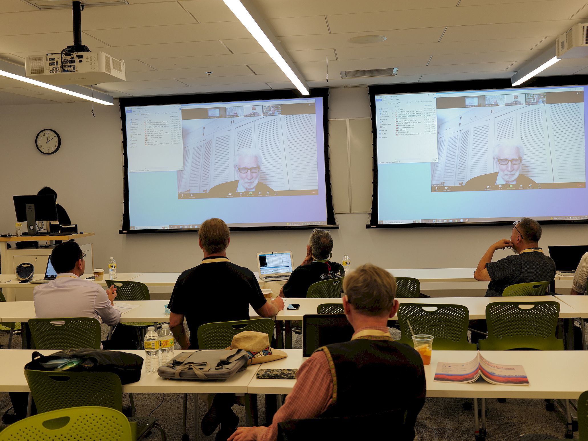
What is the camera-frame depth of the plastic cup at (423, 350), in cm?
310.8
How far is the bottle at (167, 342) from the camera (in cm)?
319.1
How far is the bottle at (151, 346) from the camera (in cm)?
312.0
